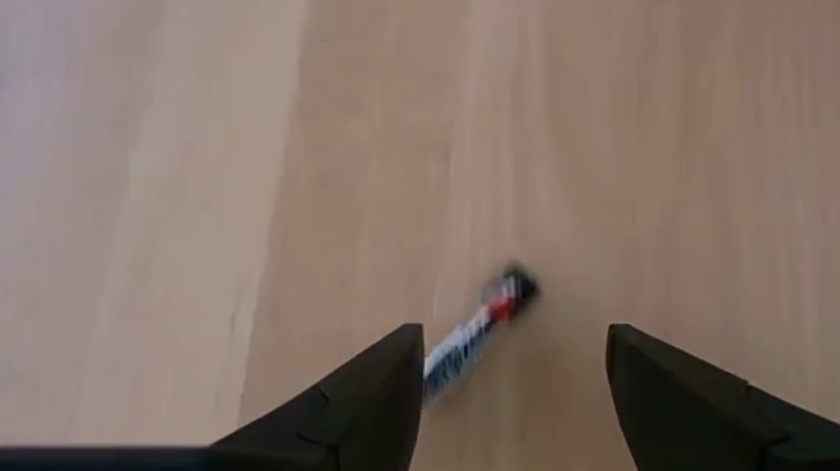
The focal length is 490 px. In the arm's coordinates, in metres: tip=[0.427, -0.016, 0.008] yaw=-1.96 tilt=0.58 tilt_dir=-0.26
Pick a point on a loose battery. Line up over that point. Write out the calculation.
Loose battery: pixel (475, 333)
Going straight down, the gripper lands at: (526, 349)
Offset right in the picture ~ -0.013 m
Offset up in the picture ~ 0.003 m
Picture right, in the arm's axes = (cos(yaw), sin(yaw)) = (cos(-1.96), sin(-1.96)) = (-0.379, -0.925)
Picture up, in the arm's axes = (-sin(yaw), cos(yaw)) = (0.925, -0.379)
Move = offset right * picture right + offset up * picture up = -0.013 * (-0.379, -0.925) + 0.003 * (0.925, -0.379) = (0.008, 0.011) m
Goal = tip + move = (0.427, -0.016) + (0.008, 0.011) = (0.435, -0.005) m
Distance to move = sqrt(0.008**2 + 0.011**2) = 0.014 m
Already lined up (within 0.02 m)? 0.014 < 0.02, so yes
